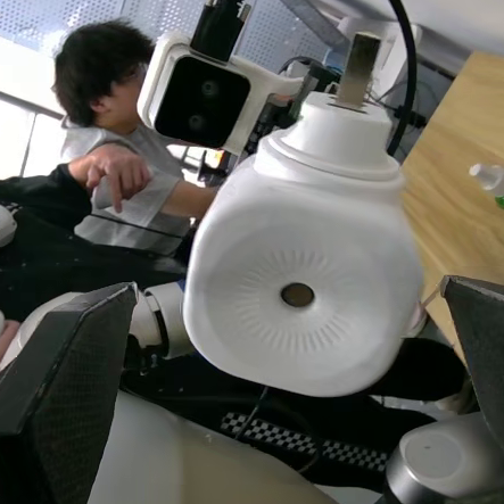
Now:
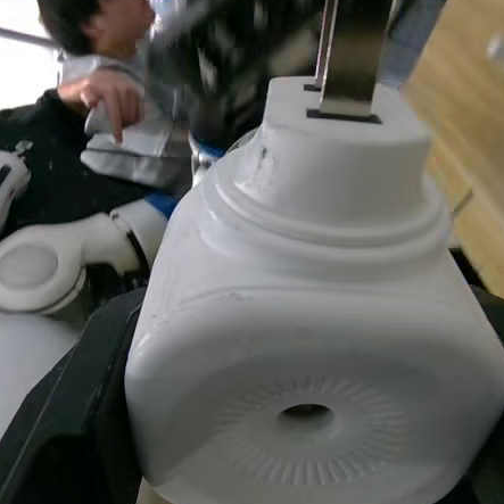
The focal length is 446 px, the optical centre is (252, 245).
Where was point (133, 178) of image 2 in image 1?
[111, 241]
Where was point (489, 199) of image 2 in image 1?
hidden
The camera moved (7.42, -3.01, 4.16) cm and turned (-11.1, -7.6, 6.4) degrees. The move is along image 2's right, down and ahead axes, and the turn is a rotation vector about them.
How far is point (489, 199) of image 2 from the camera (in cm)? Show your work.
Match in image 1: hidden, so can't triangulate
Estimated depth ≈ 42.6 cm
